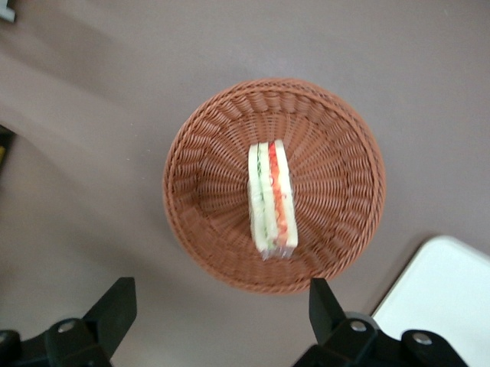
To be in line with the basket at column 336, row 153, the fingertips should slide five inches right.
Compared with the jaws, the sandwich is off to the right.
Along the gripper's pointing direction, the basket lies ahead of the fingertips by ten inches.
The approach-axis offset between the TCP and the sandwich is seven inches.
